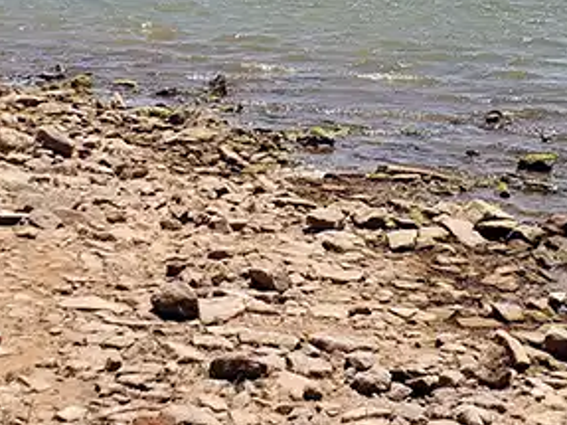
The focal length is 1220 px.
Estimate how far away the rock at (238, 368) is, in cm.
780.5
